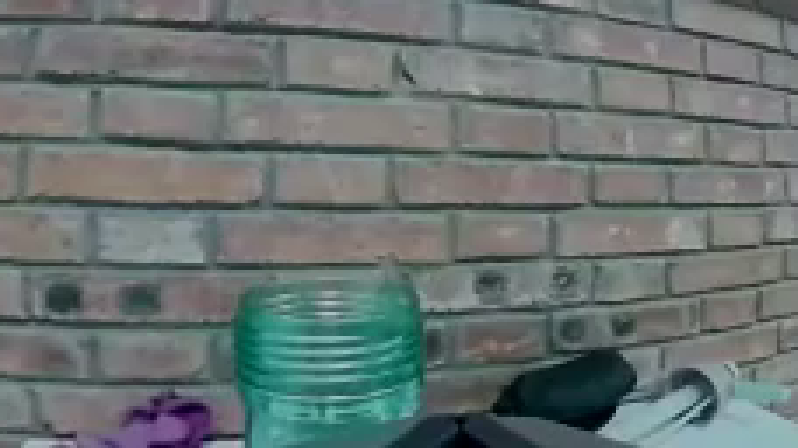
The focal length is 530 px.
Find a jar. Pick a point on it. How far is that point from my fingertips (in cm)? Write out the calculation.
Where the fingertips would meet: pixel (487, 408), depth ≈ 11.0 cm
Jar: pixel (327, 351), depth ≈ 15.3 cm
Forward = object depth − fingertip depth = 15.3 − 11.0 = 4.3 cm
Right of the fingertips ≈ -4.5 cm
Down from the fingertips ≈ 0.3 cm
Straight-line distance = √(forward² + right² + down²) = √(4.3² + (-4.5)² + 0.3²) = 6.2 cm
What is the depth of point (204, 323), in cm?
47.7
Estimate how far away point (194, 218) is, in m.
0.479
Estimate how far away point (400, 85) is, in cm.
54.5
